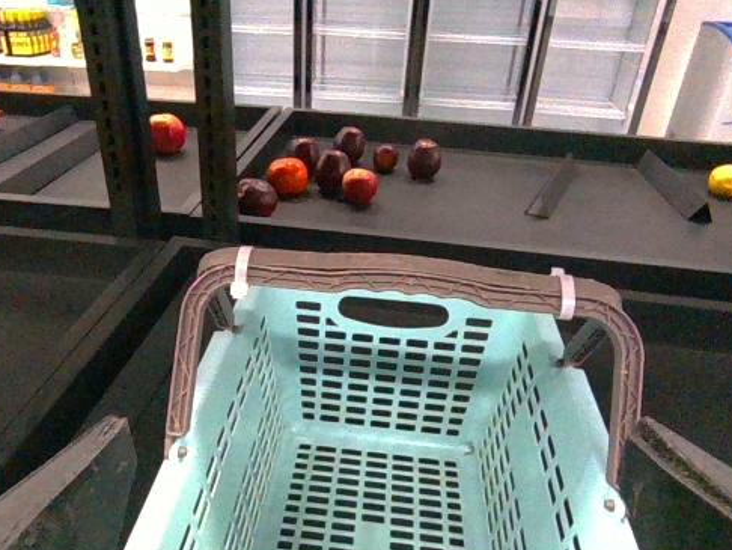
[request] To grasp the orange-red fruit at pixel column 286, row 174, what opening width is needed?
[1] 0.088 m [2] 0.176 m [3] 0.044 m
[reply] 1
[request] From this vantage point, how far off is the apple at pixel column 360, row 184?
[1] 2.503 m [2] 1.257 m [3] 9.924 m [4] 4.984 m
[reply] 2
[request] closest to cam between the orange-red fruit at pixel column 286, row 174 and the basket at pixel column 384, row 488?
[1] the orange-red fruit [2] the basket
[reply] 2
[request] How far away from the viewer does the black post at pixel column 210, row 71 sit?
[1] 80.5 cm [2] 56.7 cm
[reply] 1
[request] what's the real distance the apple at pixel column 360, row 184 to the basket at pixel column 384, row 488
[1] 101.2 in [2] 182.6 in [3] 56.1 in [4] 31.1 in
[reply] 4
